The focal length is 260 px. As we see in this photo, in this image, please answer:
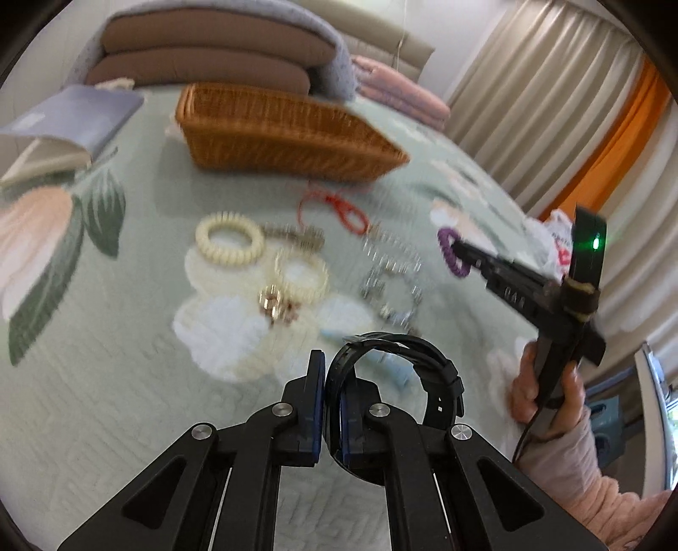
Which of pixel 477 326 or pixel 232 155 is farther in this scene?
pixel 477 326

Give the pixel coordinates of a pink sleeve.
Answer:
[571, 463]

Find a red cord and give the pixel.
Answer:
[339,208]

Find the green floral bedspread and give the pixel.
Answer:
(106, 381)

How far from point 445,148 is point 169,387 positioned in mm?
1213

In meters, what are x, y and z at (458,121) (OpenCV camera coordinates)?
(1.069, -1.444, 1.705)

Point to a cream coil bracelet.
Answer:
(229, 241)

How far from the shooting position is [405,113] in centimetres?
117.4

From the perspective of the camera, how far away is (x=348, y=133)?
379 millimetres

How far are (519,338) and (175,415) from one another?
1.259 feet

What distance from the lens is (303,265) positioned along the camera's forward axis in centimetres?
20.8

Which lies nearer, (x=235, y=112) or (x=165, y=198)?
(x=165, y=198)

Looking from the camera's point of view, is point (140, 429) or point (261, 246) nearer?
point (140, 429)

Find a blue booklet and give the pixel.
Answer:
[71,114]

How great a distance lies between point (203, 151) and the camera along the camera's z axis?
0.20 m

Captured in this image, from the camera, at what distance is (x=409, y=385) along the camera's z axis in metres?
0.18

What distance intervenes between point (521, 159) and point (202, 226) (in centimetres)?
201.0

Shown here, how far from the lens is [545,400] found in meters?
0.17

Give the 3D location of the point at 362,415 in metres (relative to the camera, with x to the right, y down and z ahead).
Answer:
(0.009, 0.038, 0.074)

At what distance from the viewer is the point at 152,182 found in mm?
193

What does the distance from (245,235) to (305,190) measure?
10.4 centimetres

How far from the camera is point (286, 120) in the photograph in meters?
0.34

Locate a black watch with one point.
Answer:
[428,373]
